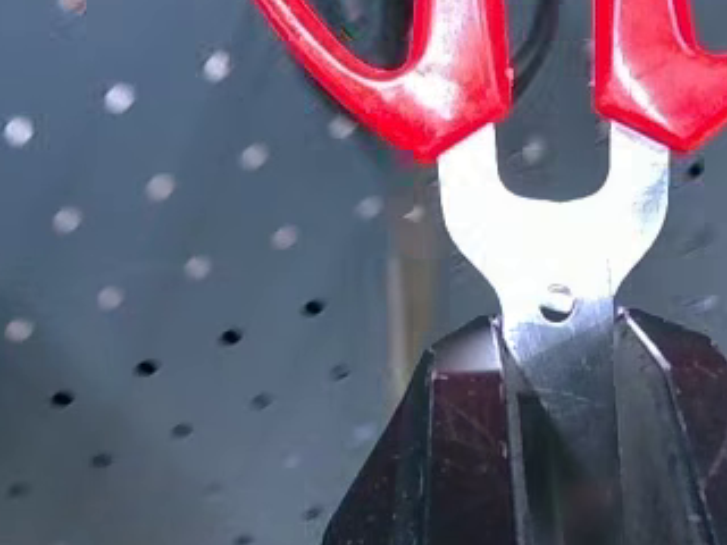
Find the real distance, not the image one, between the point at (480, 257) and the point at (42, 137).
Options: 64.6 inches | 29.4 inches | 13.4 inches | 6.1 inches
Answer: 6.1 inches
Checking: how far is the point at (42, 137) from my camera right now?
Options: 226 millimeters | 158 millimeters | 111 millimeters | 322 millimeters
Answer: 226 millimeters
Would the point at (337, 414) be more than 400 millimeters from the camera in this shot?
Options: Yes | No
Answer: No
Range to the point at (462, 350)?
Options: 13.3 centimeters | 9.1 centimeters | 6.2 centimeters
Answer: 9.1 centimeters
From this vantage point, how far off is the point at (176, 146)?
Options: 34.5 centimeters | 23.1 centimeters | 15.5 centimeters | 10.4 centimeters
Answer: 23.1 centimeters
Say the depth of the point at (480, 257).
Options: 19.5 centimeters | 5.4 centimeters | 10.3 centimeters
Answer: 10.3 centimeters
